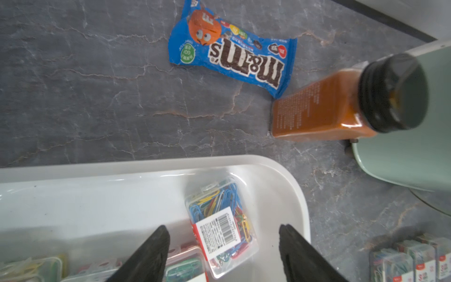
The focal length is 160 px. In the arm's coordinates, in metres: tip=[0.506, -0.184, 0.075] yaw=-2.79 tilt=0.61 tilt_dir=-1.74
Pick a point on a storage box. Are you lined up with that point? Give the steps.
Storage box: at (288, 185)
Going straight down, the gripper lands at: (207, 207)
Offset right in the picture ≈ 0.054 m
Offset up in the picture ≈ 0.021 m
Picture right, in the arm's axes = (cos(yaw), sin(yaw)) = (cos(-2.79), sin(-2.79)) = (-0.939, -0.344)
Picture up, in the arm's axes = (-sin(yaw), cos(yaw)) = (0.344, -0.939)
Move = offset right × picture right + offset up × picture up = 0.054 × (-0.939, -0.344) + 0.021 × (0.344, -0.939) = (-0.043, -0.038) m
Target = tip + move = (0.506, -0.184) + (-0.043, -0.038) = (0.463, -0.222) m
Distance to move = √((-0.043)² + (-0.038)²) = 0.057 m
Lined up (within 0.02 m)? 0.057 ≥ 0.02, so no
